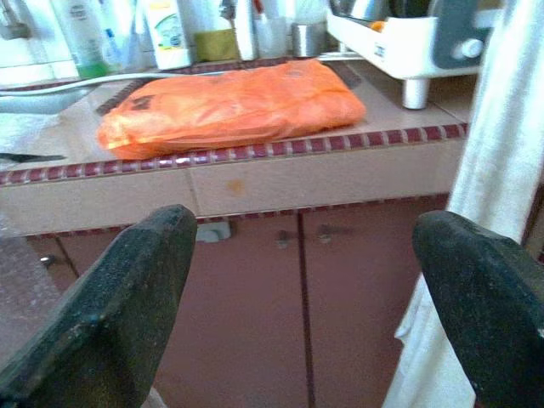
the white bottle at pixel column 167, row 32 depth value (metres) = 0.727
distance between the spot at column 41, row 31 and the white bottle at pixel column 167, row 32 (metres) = 0.322
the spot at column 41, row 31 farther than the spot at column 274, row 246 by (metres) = 0.321
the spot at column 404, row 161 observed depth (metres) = 0.341
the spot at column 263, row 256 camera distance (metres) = 0.482
